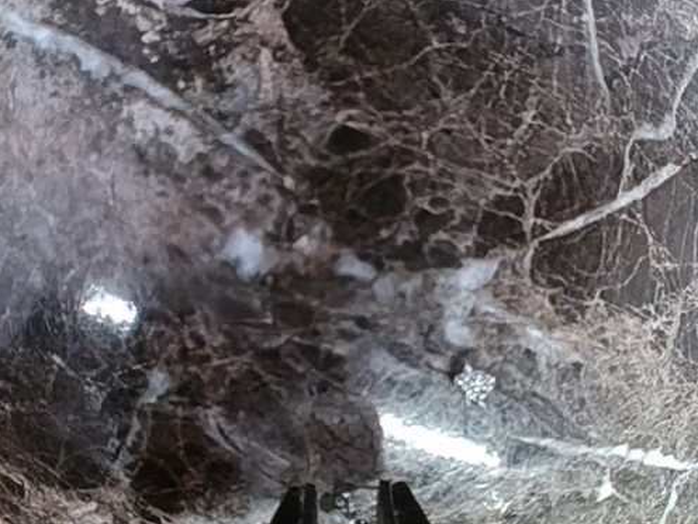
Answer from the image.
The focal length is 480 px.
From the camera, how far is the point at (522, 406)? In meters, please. 0.104 m.
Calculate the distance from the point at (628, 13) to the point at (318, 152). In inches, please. 3.0 in.
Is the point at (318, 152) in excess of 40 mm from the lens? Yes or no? Yes.
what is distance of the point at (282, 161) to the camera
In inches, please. 3.2 in.
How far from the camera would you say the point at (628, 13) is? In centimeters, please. 8.4 cm.
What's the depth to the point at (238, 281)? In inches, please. 3.3 in.
